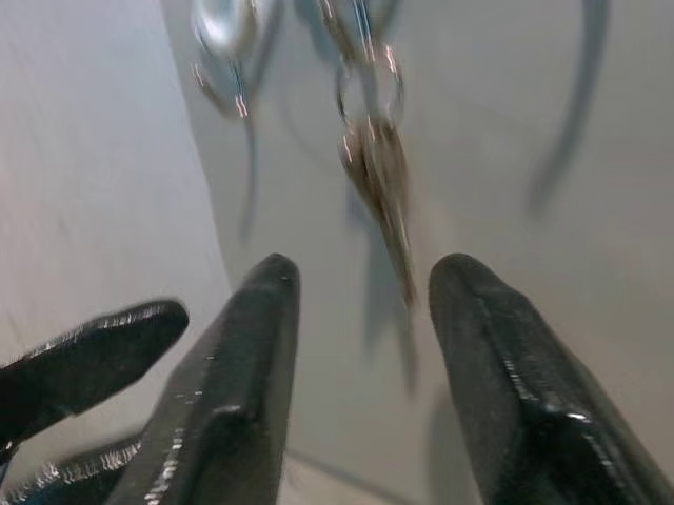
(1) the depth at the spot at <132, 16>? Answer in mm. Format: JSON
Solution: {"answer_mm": 212}
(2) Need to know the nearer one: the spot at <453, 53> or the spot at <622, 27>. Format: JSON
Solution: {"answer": "spot at <622, 27>"}
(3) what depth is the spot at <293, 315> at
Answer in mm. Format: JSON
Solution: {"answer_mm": 88}
